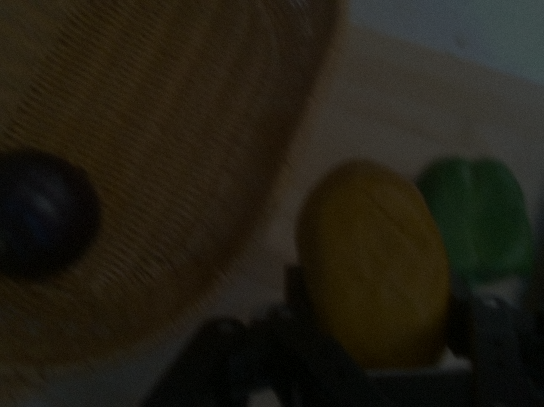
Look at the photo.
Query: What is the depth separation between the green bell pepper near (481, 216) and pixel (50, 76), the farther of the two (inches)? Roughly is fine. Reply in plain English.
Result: By about 2 in.
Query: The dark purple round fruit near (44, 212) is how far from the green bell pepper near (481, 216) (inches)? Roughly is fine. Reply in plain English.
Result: About 10 in.
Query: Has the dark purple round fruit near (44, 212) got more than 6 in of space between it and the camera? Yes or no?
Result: Yes.
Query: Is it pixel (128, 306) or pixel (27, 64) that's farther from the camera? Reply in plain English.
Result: Pixel (27, 64) is the farther one.
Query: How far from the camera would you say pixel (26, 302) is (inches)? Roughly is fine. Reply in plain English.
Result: 13 in, roughly.
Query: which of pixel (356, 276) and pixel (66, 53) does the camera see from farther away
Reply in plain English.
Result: I think pixel (66, 53).
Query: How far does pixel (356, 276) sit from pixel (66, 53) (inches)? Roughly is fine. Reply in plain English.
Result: The distance is about 12 in.
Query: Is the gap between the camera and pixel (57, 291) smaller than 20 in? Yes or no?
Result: Yes.
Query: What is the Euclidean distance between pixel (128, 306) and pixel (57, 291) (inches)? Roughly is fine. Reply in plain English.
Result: About 2 in apart.
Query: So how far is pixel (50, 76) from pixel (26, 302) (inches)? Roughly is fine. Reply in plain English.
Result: Best guess: 6 in.
